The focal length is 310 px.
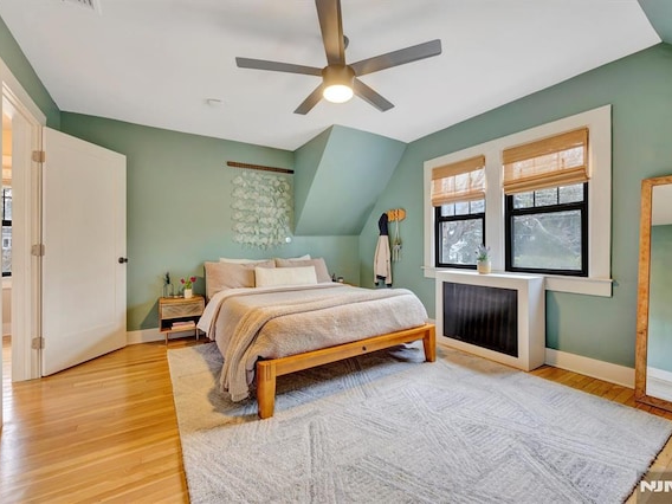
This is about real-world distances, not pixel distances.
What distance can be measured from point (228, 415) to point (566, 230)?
322 centimetres

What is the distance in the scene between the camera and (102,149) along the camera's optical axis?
124 inches

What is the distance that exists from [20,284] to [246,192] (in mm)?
2477

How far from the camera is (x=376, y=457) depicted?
5.30 feet

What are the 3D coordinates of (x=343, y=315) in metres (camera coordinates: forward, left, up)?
(2.45, -0.06, -0.51)

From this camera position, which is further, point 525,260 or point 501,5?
point 525,260

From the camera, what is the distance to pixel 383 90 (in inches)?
111

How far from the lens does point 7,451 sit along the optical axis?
1.66 m

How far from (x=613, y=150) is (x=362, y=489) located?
120 inches

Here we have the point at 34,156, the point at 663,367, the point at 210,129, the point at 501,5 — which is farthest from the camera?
the point at 210,129

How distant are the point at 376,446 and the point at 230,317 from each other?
154cm

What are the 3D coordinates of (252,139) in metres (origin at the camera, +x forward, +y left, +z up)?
(4.08, 1.11, 1.50)

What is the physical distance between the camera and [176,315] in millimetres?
3473

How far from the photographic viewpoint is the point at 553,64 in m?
2.47

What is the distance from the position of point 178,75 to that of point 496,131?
3.12 m

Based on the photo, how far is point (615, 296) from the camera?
2487mm

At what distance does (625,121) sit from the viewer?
7.96 ft

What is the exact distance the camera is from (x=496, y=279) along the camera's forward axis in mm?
2967

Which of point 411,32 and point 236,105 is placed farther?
point 236,105

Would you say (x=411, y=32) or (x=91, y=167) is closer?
(x=411, y=32)

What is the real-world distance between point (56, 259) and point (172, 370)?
1447 mm

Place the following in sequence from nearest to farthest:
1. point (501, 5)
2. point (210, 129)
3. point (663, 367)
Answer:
point (501, 5) < point (663, 367) < point (210, 129)

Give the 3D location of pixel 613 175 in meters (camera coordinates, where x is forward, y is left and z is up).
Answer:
(2.49, -2.24, 0.61)
